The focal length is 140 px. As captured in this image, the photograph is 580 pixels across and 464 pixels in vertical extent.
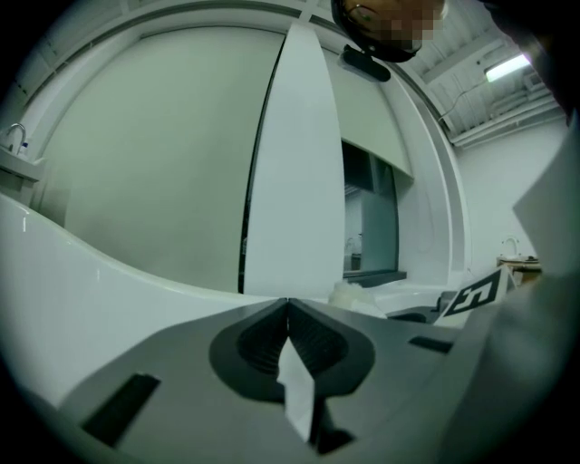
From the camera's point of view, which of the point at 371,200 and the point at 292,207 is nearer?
the point at 292,207

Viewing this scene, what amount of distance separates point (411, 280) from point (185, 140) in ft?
4.539

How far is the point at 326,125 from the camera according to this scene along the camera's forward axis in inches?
12.47

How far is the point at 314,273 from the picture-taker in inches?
10.61

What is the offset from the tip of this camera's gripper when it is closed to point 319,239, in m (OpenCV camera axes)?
(0.055, -0.038, 0.168)

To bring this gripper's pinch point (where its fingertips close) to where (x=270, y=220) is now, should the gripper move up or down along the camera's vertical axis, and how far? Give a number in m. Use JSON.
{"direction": "up", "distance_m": 0.075}

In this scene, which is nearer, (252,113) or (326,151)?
(326,151)

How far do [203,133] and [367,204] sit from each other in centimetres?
121.0

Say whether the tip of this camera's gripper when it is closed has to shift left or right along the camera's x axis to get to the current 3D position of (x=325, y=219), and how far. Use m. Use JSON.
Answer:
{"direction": "right", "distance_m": 0.071}

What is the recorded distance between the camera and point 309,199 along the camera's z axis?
0.278 m

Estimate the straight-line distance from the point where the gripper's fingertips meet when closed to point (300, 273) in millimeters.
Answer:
153

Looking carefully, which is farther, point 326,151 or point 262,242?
point 326,151

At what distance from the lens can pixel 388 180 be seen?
35.76 inches

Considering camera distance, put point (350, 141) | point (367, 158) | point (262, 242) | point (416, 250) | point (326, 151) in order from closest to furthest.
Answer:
point (262, 242), point (326, 151), point (350, 141), point (416, 250), point (367, 158)

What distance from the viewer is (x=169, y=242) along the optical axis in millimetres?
312

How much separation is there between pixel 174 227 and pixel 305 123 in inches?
17.75

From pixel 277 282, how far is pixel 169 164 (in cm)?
47.0

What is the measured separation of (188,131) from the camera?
0.340 m

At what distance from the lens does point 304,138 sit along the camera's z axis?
11.30 inches

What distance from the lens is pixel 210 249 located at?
1.162ft

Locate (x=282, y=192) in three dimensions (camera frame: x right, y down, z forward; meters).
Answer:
(-0.013, -0.078, 0.261)

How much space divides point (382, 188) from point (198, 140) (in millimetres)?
1210

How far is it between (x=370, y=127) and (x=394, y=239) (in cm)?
77.4

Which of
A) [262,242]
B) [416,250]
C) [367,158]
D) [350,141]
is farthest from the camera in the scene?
[367,158]

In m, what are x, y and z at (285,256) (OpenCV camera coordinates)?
(-0.007, 0.045, 0.253)

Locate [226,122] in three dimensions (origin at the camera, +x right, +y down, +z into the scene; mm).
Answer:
(-224, -392, 386)

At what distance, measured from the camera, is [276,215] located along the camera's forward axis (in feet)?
0.836
